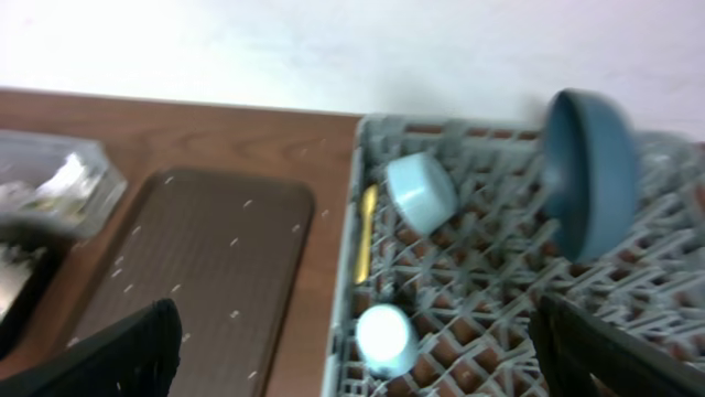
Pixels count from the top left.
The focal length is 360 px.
> How far is the large dark blue bowl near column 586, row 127 in front of your fingers, counting only the direction they point? In inches, please. A rough figure will do. Digits only.
11
> Give the horizontal offset in the image from the fingertips to the large dark blue bowl. In inches, please. A rough figure will do. Digits only. Use signs: + is left.
-9
